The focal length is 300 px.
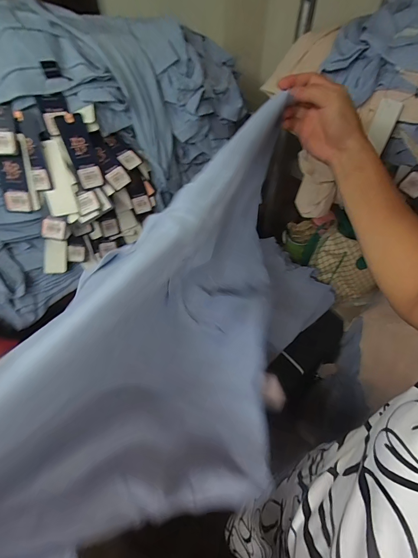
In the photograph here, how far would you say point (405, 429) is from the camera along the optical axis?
194 mm

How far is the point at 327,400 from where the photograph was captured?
0.911m

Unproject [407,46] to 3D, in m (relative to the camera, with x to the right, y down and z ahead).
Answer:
(0.296, -0.346, 0.449)

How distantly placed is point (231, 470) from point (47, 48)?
663 millimetres

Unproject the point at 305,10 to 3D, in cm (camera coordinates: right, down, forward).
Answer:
(18.8, -52.5, 58.8)

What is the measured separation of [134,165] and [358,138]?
405mm

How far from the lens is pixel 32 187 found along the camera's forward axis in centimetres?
52.1

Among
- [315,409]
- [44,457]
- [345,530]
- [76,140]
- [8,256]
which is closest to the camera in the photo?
[44,457]

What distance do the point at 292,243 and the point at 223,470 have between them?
75.8cm

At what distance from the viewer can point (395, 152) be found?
1.640 ft

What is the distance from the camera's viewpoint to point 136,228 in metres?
0.676

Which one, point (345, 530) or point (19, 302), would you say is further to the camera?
point (19, 302)

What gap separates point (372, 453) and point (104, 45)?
70.7cm

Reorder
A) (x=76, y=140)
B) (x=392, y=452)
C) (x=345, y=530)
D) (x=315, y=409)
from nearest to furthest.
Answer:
(x=392, y=452) → (x=345, y=530) → (x=76, y=140) → (x=315, y=409)

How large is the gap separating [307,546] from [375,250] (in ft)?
0.997

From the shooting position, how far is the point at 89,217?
553 millimetres

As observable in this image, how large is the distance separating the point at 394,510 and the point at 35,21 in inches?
29.91

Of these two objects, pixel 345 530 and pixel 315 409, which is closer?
pixel 345 530

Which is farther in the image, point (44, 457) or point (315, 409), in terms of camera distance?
point (315, 409)

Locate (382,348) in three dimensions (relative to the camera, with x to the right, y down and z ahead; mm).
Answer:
(393, 157, 682)

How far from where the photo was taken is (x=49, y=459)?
177 mm

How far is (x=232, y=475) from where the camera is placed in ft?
1.021

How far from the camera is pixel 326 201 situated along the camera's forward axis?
25.22 inches
